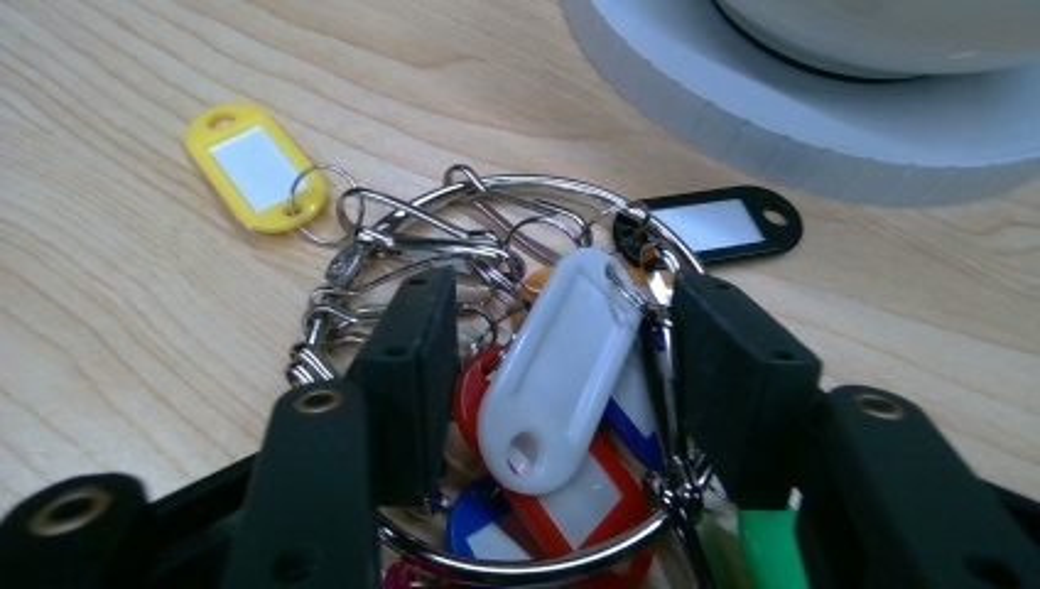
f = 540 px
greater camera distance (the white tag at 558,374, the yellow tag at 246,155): the yellow tag
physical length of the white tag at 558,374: 4.3 centimetres
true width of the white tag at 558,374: 1.9 centimetres
